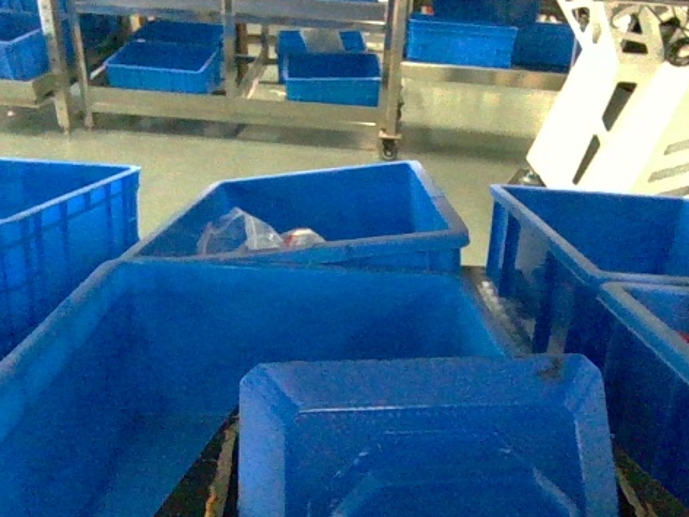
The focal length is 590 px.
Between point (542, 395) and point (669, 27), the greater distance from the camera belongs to point (669, 27).
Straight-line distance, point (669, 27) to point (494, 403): 173cm.
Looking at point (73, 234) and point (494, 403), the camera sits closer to point (494, 403).
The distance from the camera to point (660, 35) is 147cm.
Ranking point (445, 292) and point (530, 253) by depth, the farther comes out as point (530, 253).
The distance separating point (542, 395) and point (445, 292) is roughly 48cm.
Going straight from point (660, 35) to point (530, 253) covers 102cm.
